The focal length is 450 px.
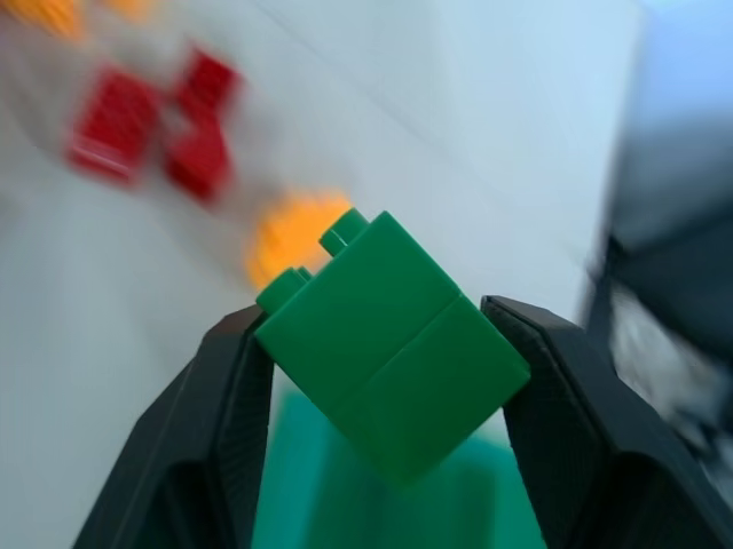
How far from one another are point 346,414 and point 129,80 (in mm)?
228

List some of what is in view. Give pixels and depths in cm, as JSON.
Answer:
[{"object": "green block", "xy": [389, 343], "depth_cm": 8.0}]

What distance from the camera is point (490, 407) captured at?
0.080m

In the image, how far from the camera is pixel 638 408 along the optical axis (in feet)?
0.205

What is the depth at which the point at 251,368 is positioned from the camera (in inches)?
3.16

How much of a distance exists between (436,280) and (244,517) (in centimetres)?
4.9

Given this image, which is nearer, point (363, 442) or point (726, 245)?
point (363, 442)

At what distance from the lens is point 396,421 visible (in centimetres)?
8.1

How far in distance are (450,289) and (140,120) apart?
0.216 meters

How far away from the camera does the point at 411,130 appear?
13.54 inches

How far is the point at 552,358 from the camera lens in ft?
0.240

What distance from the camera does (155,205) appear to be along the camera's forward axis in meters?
0.240

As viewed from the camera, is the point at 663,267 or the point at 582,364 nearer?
the point at 582,364

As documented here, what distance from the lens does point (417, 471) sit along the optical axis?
8.2 centimetres

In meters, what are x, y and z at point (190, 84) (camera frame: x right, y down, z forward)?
(-0.094, -0.105, 0.248)

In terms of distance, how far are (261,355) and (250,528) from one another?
0.098 ft

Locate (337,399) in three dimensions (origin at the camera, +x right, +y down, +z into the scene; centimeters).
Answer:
(-0.4, 2.3, 8.1)

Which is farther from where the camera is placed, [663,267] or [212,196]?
[663,267]
